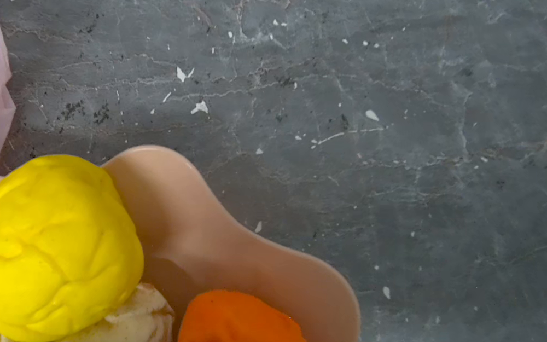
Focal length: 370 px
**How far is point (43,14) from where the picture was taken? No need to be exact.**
~9in

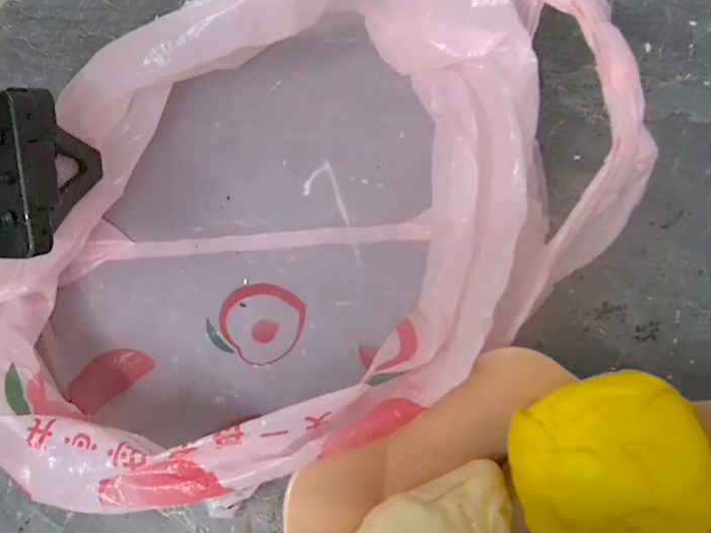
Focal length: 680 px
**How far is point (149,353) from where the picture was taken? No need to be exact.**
~15in

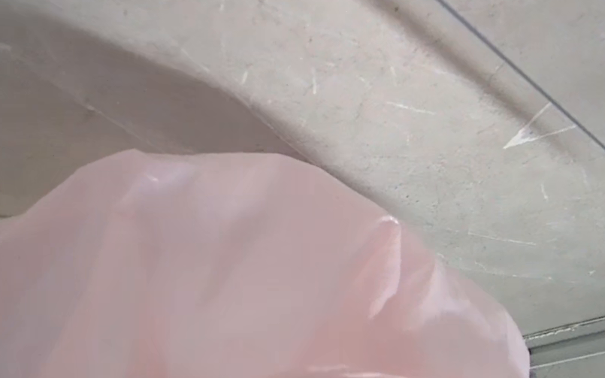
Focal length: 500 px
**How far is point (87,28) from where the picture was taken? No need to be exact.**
~7in

